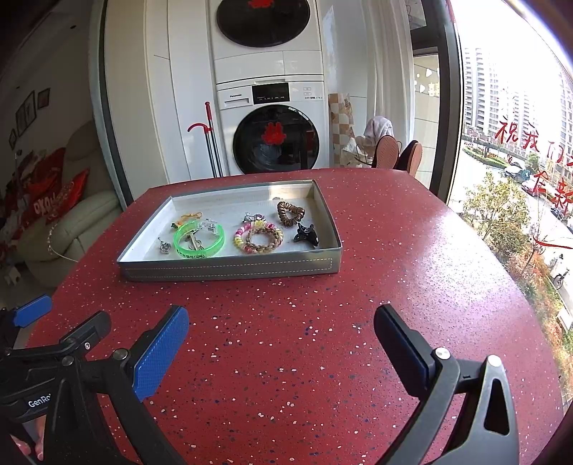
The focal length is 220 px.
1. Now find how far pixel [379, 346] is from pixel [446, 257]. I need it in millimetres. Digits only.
177
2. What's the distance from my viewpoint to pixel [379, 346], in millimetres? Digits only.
167
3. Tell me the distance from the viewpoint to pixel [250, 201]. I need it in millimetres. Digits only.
405
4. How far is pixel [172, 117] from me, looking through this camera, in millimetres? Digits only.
975
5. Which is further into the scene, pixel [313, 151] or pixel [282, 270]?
pixel [313, 151]
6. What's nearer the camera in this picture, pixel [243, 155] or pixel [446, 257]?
pixel [446, 257]
